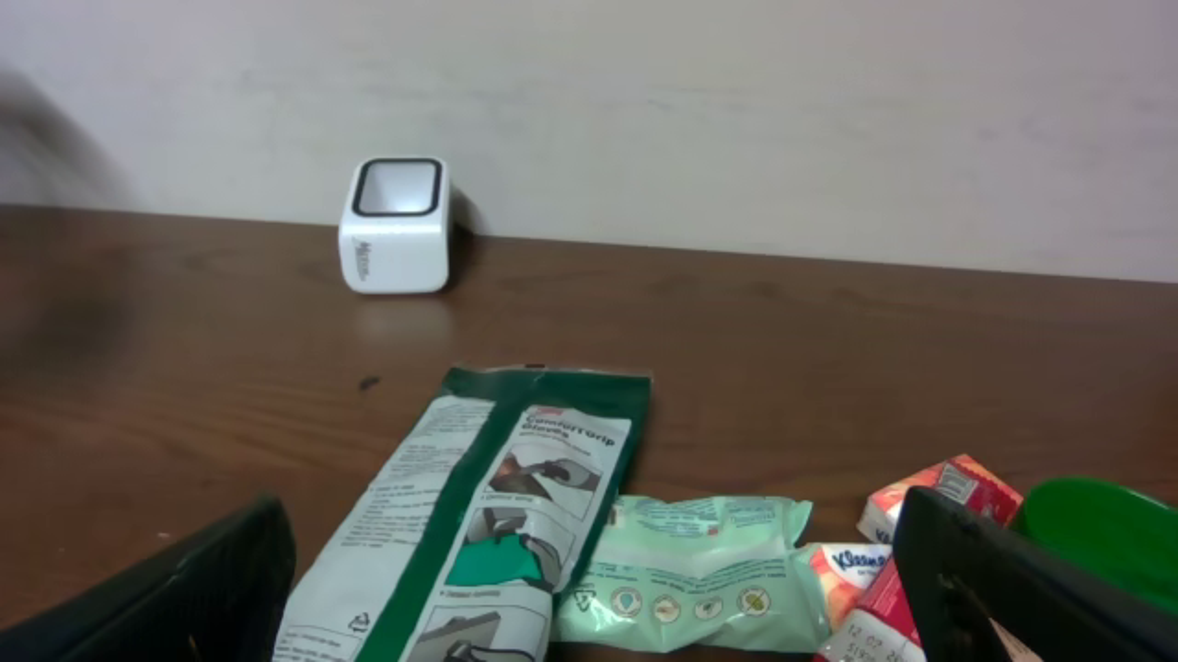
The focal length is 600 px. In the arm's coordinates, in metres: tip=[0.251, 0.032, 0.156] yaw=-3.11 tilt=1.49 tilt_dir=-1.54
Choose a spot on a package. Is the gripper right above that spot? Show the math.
Package: pixel (451, 554)
Spot straight below the gripper: below the picture
Error right in the picture ≈ -0.058 m
Error up in the picture ≈ 0.111 m
Picture right, in the arm's axes = (cos(yaw), sin(yaw)) = (cos(-3.11), sin(-3.11)) = (-1.000, -0.032)
Picture up, in the arm's axes = (-sin(yaw), cos(yaw)) = (0.032, -1.000)
Move = error right × picture right + error up × picture up = -0.058 × (-1.000, -0.032) + 0.111 × (0.032, -1.000) = (0.062, -0.109) m
Goal = tip + move = (0.251, 0.032) + (0.062, -0.109) = (0.313, -0.077) m
Length of the move = √(0.062² + (-0.109)²) = 0.125 m
Lined up (within 0.02 m)? 0.125 ≥ 0.02, so no
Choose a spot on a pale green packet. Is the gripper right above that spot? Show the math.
Pale green packet: pixel (696, 578)
Spot straight below the gripper: below the picture
Error right in the picture ≈ 0.048 m
Error up in the picture ≈ 0.109 m
Picture right, in the arm's axes = (cos(yaw), sin(yaw)) = (cos(-3.11), sin(-3.11)) = (-1.000, -0.032)
Picture up, in the arm's axes = (-sin(yaw), cos(yaw)) = (0.032, -1.000)
Move = error right × picture right + error up × picture up = 0.048 × (-1.000, -0.032) + 0.109 × (0.032, -1.000) = (-0.045, -0.111) m
Goal = tip + move = (0.251, 0.032) + (-0.045, -0.111) = (0.206, -0.079) m
Length of the move = √((-0.045)² + (-0.111)²) = 0.120 m
Lined up (within 0.02 m)? 0.120 ≥ 0.02, so no
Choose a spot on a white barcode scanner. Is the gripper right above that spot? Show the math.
White barcode scanner: pixel (394, 223)
Spot straight below the gripper: below the picture
Error right in the picture ≈ -0.159 m
Error up in the picture ≈ 0.402 m
Picture right, in the arm's axes = (cos(yaw), sin(yaw)) = (cos(-3.11), sin(-3.11)) = (-1.000, -0.032)
Picture up, in the arm's axes = (-sin(yaw), cos(yaw)) = (0.032, -1.000)
Move = error right × picture right + error up × picture up = -0.159 × (-1.000, -0.032) + 0.402 × (0.032, -1.000) = (0.172, -0.397) m
Goal = tip + move = (0.251, 0.032) + (0.172, -0.397) = (0.423, -0.365) m
Length of the move = √(0.172² + (-0.397)²) = 0.433 m
Lined up (within 0.02 m)? 0.433 ≥ 0.02, so no
